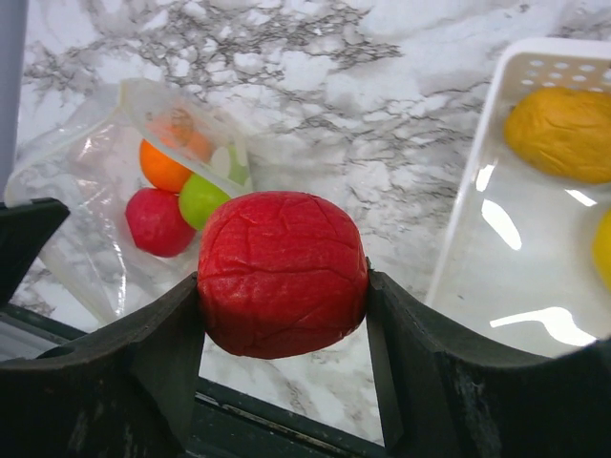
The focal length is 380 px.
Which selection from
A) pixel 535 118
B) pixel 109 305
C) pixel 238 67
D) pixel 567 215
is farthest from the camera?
pixel 109 305

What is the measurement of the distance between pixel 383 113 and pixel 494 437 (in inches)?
13.51

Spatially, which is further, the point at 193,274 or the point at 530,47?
the point at 530,47

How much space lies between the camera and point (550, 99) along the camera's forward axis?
0.842ft

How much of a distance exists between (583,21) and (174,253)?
1.403 ft

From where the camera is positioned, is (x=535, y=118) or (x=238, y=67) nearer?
(x=535, y=118)

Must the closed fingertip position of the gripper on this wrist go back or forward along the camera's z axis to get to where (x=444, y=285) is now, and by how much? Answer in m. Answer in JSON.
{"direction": "forward", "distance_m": 0.189}

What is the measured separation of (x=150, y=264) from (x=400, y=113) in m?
0.34

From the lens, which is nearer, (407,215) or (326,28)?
(407,215)

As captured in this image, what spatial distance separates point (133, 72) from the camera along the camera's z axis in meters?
0.47

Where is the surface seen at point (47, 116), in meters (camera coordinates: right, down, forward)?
(-0.375, -0.165, 0.530)

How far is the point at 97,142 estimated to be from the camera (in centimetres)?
49.4

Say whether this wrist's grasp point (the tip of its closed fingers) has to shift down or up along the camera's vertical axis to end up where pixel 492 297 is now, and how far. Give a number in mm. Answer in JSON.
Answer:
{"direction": "down", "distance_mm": 38}

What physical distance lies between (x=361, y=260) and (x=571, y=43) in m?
0.22

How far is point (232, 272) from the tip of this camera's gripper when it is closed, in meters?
0.04

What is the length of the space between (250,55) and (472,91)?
233 millimetres

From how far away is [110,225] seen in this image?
0.49m

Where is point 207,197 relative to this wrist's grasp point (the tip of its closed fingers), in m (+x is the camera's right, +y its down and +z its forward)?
(-0.088, -0.051, 0.198)

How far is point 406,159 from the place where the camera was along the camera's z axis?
13.83 inches

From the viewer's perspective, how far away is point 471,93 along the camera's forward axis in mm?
329

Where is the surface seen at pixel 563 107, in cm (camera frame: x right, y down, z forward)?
(17.4, -8.5, 25.2)

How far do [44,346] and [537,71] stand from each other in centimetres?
67.2

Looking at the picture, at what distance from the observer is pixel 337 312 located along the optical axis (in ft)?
0.39

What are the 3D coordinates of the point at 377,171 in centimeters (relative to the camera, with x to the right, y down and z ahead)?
(6.7, -5.8, 36.1)

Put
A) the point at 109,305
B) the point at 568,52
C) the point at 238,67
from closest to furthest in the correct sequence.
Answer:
the point at 568,52 < the point at 238,67 < the point at 109,305

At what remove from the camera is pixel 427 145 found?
344 mm

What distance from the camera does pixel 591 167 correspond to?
0.26m
